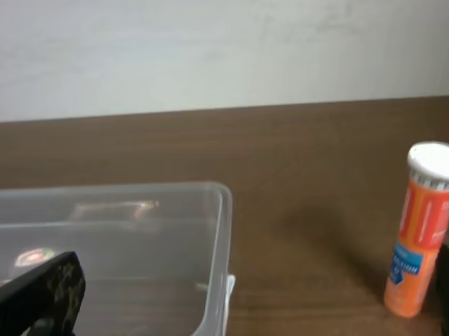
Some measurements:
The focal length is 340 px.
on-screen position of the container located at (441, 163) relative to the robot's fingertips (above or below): Above
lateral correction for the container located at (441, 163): Right
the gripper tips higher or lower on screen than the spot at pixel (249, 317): Higher
